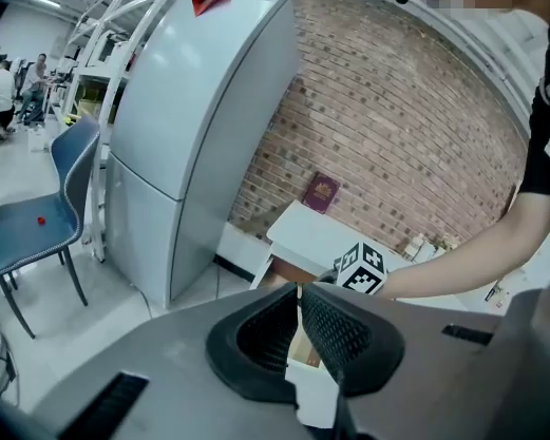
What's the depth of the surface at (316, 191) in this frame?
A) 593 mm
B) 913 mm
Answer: B)
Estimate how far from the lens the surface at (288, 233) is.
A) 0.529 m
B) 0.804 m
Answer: A)
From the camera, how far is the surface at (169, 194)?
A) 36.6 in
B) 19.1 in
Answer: B)
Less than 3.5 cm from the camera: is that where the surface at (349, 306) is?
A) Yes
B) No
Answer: B)
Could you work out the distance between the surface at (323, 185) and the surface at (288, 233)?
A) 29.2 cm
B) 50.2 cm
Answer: B)
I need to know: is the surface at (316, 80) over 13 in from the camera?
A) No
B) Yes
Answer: B)
